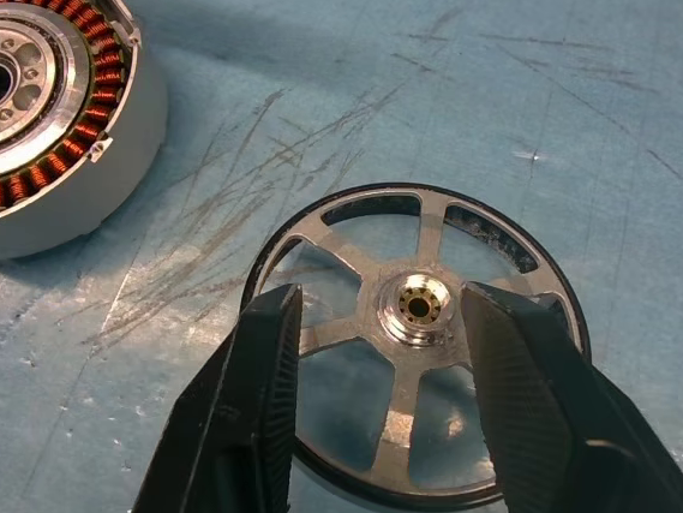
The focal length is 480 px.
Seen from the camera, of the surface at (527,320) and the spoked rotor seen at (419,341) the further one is the spoked rotor seen at (419,341).
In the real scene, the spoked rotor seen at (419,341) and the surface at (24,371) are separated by 11.8 centimeters, point to point.
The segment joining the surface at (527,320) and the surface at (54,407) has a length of 13.4 centimeters.
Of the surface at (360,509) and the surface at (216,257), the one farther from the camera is the surface at (216,257).
